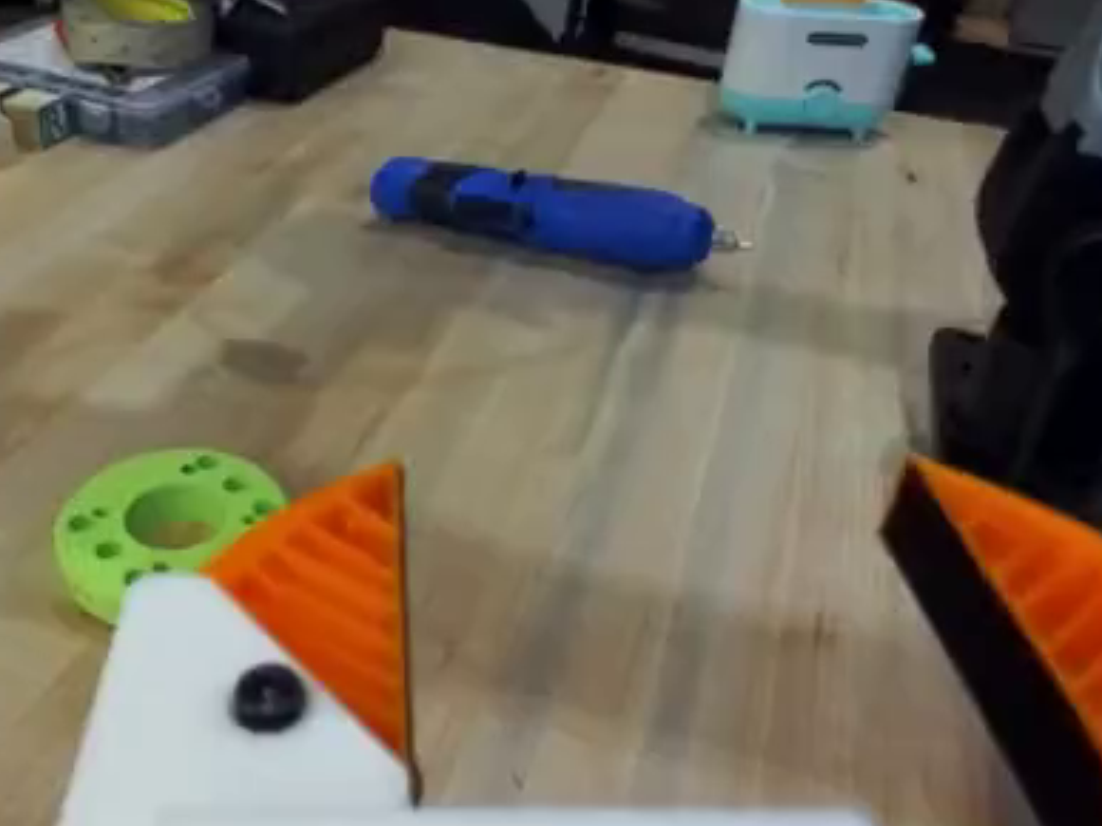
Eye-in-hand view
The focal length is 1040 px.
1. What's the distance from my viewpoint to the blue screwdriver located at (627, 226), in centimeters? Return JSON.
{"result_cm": 58.5}
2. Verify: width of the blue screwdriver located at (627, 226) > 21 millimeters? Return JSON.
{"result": true}
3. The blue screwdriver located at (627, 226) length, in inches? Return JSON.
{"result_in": 9.1}
